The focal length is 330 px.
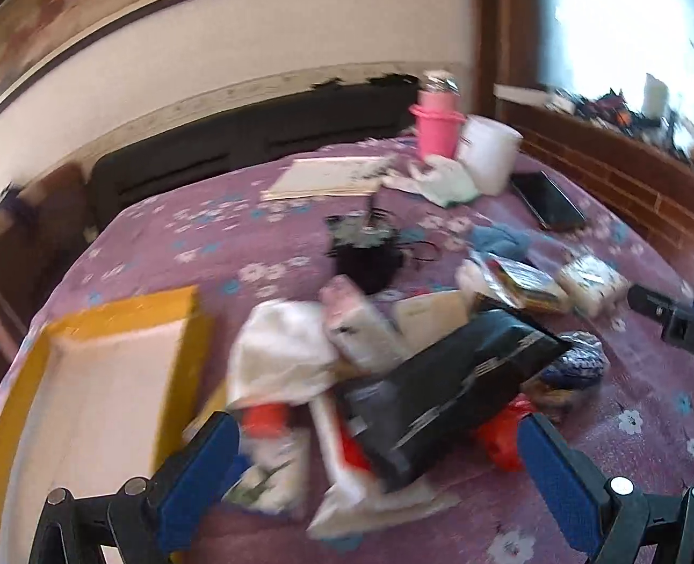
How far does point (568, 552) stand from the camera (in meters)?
0.101

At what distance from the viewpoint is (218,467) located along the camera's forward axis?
0.086 meters

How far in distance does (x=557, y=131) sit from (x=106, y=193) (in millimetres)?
1987

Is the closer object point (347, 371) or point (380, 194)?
point (347, 371)

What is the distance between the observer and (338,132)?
1.452 meters

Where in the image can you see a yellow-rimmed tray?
(85, 387)

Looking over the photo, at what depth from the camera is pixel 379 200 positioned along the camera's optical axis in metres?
0.469

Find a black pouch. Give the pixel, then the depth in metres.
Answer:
[450,387], 0.141 metres

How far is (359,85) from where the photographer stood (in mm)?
1466

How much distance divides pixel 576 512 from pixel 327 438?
11.8 cm

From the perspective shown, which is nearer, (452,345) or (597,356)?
(452,345)

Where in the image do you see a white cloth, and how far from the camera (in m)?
(278, 354), 0.183 m

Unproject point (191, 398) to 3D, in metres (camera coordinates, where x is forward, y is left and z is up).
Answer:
(0.206, 0.112, -0.079)

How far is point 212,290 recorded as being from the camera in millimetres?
334

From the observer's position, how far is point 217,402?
18.3cm

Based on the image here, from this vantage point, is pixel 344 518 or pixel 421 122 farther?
pixel 421 122

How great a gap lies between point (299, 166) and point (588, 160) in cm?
90.6

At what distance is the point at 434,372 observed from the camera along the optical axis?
14.7 cm

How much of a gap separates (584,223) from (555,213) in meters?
0.046

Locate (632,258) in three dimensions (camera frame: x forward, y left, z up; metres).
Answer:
(0.293, -0.345, 0.041)
